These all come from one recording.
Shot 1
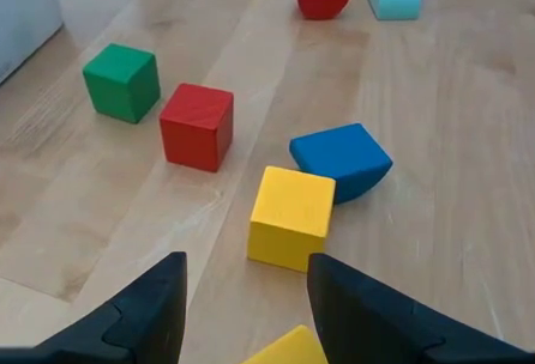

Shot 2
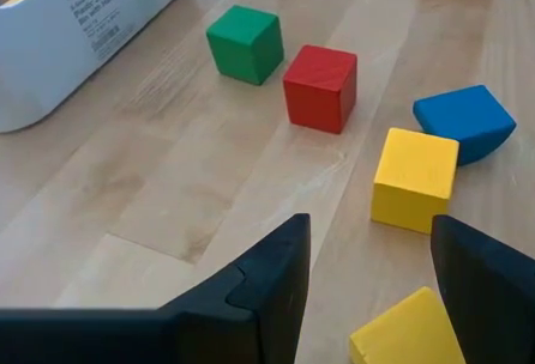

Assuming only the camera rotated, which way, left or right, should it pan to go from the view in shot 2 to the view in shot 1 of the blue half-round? Right
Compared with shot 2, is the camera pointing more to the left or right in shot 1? Right
